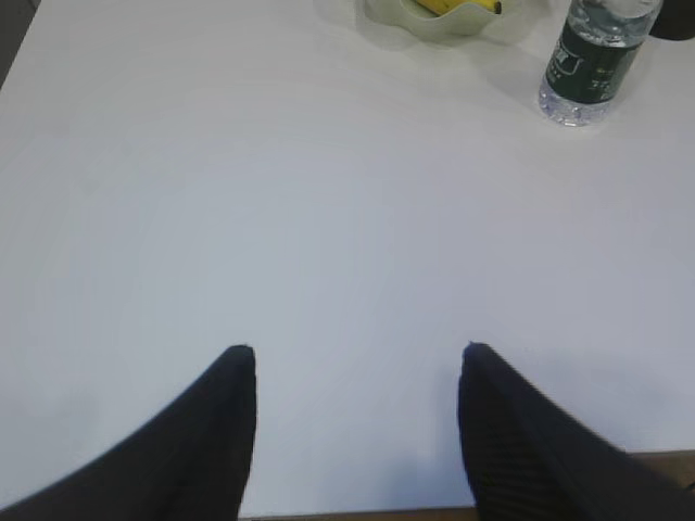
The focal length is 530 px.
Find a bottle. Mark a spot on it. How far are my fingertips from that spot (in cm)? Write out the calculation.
Where the fingertips would meet: pixel (357, 383), depth ≈ 12.0 cm
Bottle: pixel (594, 60), depth ≈ 40.0 cm
Ahead = object depth - fingertip depth = 40.0 - 12.0 = 28.0 cm
Right of the fingertips ≈ 18.1 cm
Down from the fingertips ≈ -16.7 cm
Straight-line distance = sqrt(ahead^2 + right^2 + down^2) = sqrt(28.0^2 + 18.1^2 + (-16.7)^2) = 37.3 cm
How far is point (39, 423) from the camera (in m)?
0.319
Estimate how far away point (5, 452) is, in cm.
31.1
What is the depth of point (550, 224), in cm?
40.2
